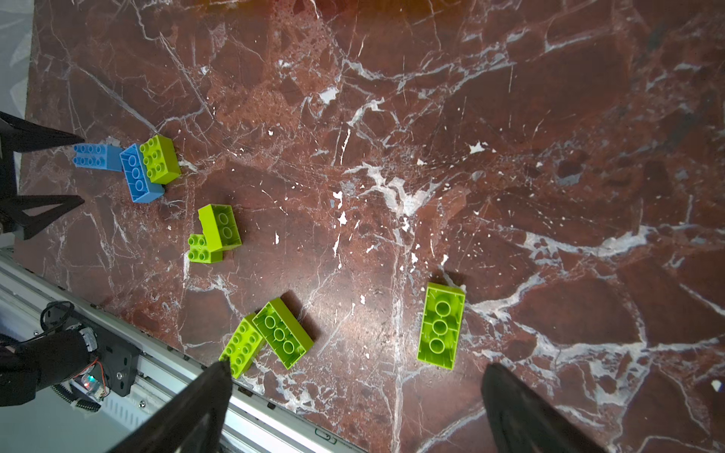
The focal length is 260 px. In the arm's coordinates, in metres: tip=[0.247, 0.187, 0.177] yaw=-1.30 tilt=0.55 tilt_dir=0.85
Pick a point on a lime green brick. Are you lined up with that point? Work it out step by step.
Lime green brick: at (157, 150)
Spot straight below the gripper: (403, 278)
Gap right in the picture ≈ -0.301 m
Gap up in the picture ≈ 0.139 m
Picture right, in the arm's axes = (cos(yaw), sin(yaw)) = (cos(-1.30), sin(-1.30)) = (0.267, -0.964)
Picture up, in the arm's axes = (-sin(yaw), cos(yaw)) = (0.964, 0.267)
Move = gap right × picture right + gap up × picture up = -0.301 × (0.267, -0.964) + 0.139 × (0.964, 0.267) = (0.054, 0.327) m
New position = tip + move = (0.247, 0.187) + (0.054, 0.327) = (0.301, 0.514) m
Length of the move = √(0.054² + 0.327²) = 0.331 m
Lined up (within 0.02 m)? 0.331 ≥ 0.02, so no
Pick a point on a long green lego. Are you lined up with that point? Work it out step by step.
Long green lego: at (215, 214)
Spot straight below the gripper: (403, 278)
Gap right in the picture ≈ -0.210 m
Gap up in the picture ≈ 0.061 m
Picture right, in the arm's axes = (cos(yaw), sin(yaw)) = (cos(-1.30), sin(-1.30)) = (0.267, -0.964)
Picture up, in the arm's axes = (-sin(yaw), cos(yaw)) = (0.964, 0.267)
Move = gap right × picture right + gap up × picture up = -0.210 × (0.267, -0.964) + 0.061 × (0.964, 0.267) = (0.003, 0.219) m
New position = tip + move = (0.247, 0.187) + (0.003, 0.219) = (0.250, 0.406) m
Length of the move = √(0.003² + 0.219²) = 0.219 m
Lined up (within 0.02 m)? 0.219 ≥ 0.02, so no
